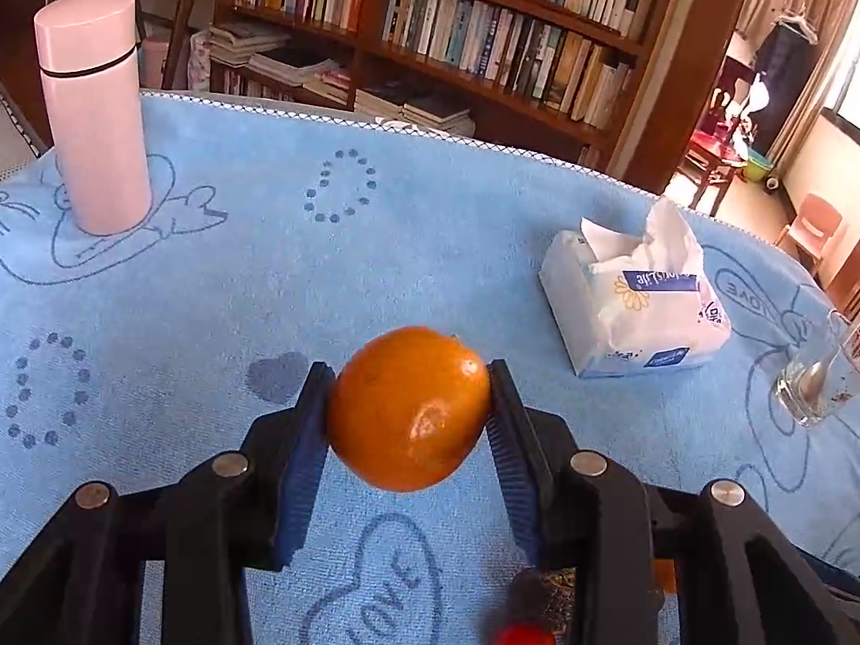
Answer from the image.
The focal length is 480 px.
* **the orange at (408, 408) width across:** 3.6 centimeters.
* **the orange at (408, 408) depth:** 10.2 centimeters.
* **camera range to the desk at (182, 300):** 25.4 centimeters.
